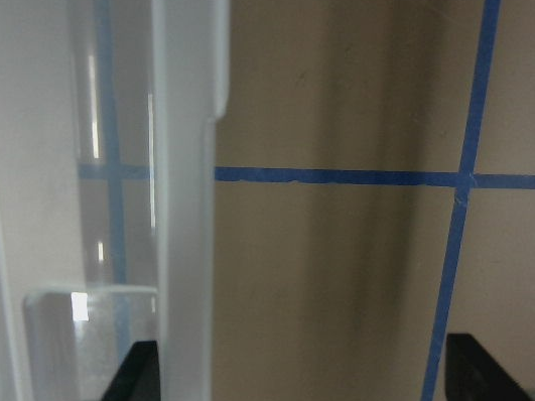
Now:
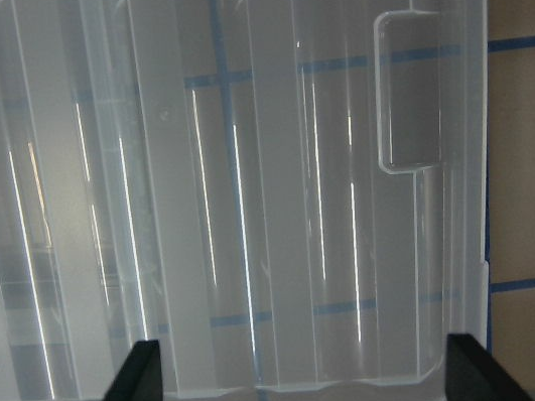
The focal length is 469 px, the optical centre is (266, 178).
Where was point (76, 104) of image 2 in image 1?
out of view
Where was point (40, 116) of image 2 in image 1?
out of view
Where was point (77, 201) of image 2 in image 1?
out of view
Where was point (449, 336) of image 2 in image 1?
on the gripper
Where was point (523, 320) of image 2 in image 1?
out of view
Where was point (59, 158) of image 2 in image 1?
out of view
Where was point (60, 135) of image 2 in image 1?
out of view
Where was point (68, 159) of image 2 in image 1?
out of view
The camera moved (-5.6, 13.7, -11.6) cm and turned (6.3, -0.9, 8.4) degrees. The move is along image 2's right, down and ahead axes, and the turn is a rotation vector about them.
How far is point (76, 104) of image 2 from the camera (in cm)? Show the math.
In image 1: out of view, so can't triangulate
Depth ~ 42.3 cm
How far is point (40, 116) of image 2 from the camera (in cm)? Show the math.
In image 1: out of view, so can't triangulate
Depth ~ 42.4 cm
